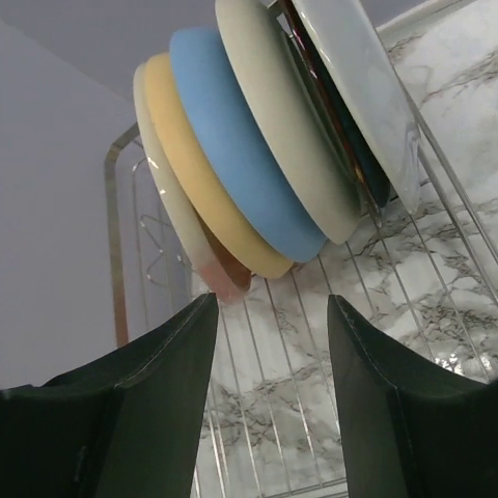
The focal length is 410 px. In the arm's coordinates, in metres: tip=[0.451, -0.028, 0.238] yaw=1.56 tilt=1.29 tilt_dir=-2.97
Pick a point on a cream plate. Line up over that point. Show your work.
Cream plate: at (255, 44)
Where the gripper would land: (425, 360)
Offset right in the picture ~ -0.023 m
Offset up in the picture ~ 0.154 m
Picture right, in the arm's axes = (cos(yaw), sin(yaw)) = (cos(1.56), sin(1.56)) = (0.011, 1.000)
Picture up, in the arm's axes = (-sin(yaw), cos(yaw)) = (-1.000, 0.011)
Move = offset right * picture right + offset up * picture up = -0.023 * (0.011, 1.000) + 0.154 * (-1.000, 0.011) = (-0.154, -0.021) m
New position = tip + move = (0.451, -0.028) + (-0.154, -0.021) = (0.297, -0.049) m
Distance to move = sqrt((-0.154)**2 + (-0.021)**2) = 0.155 m
Already lined up (within 0.02 m)? 0.155 >= 0.02, so no
